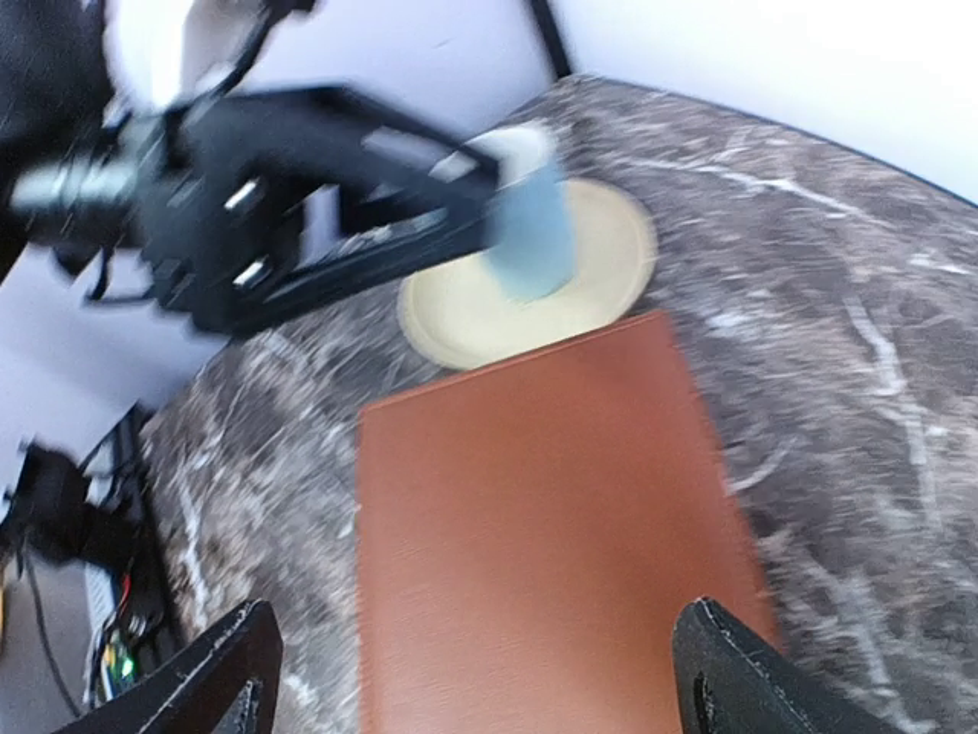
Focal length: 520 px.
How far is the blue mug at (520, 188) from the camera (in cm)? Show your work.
Actual span: about 12.7 cm
Edge pixels: (514, 127), (531, 299)
Span in pixels = sqrt((531 - 514)^2 + (299 - 127)^2) = 173 px
Depth = focal length * actual span / span in pixels = 520 * 12.7 / 173 = 38.2 cm
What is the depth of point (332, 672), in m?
0.287
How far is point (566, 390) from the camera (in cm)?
24.3
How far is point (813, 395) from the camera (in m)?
0.274
